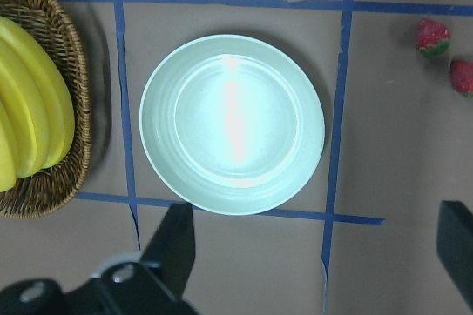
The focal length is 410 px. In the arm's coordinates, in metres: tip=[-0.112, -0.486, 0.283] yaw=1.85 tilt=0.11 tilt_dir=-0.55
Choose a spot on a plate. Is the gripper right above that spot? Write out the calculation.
Plate: at (233, 127)
Going straight down, the gripper lands at: (324, 76)
Error right in the picture ≈ -0.098 m
Error up in the picture ≈ -0.054 m
Picture right, in the arm's axes = (cos(yaw), sin(yaw)) = (cos(1.85), sin(1.85)) = (-0.276, 0.961)
Picture up, in the arm's axes = (-sin(yaw), cos(yaw)) = (-0.961, -0.276)
Move = error right × picture right + error up × picture up = -0.098 × (-0.276, 0.961) + (-0.054) × (-0.961, -0.276) = (0.079, -0.079) m
Target = tip + move = (-0.112, -0.486) + (0.079, -0.079) = (-0.033, -0.565) m
Length of the move = √(0.079² + (-0.079)²) = 0.112 m
Lined up (within 0.02 m)? 0.112 ≥ 0.02, so no
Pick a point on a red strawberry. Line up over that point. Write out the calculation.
Red strawberry: at (434, 36)
Going straight down, the gripper lands at: (324, 76)
Error right in the picture ≈ 0.102 m
Error up in the picture ≈ 0.045 m
Picture right, in the arm's axes = (cos(yaw), sin(yaw)) = (cos(1.85), sin(1.85)) = (-0.276, 0.961)
Picture up, in the arm's axes = (-sin(yaw), cos(yaw)) = (-0.961, -0.276)
Move = error right × picture right + error up × picture up = 0.102 × (-0.276, 0.961) + 0.045 × (-0.961, -0.276) = (-0.071, 0.086) m
Target = tip + move = (-0.112, -0.486) + (-0.071, 0.086) = (-0.183, -0.400) m
Length of the move = √((-0.071)² + 0.086²) = 0.112 m
Lined up already (within 0.02 m)? 0.112 ≥ 0.02, so no
